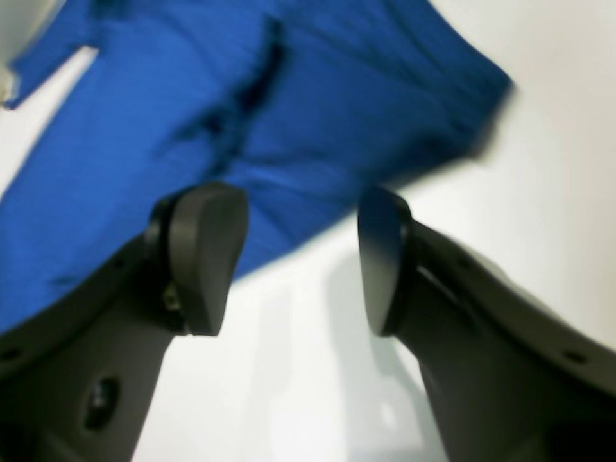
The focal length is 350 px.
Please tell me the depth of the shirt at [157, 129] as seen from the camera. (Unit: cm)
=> approx. 28.4 centimeters
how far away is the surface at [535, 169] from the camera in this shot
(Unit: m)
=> approx. 0.127 meters
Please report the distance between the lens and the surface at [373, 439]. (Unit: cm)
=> approx. 14.0 centimeters
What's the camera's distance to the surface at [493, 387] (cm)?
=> approx. 6.1 centimeters
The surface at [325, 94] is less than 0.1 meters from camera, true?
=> no
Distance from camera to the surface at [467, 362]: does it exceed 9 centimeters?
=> no
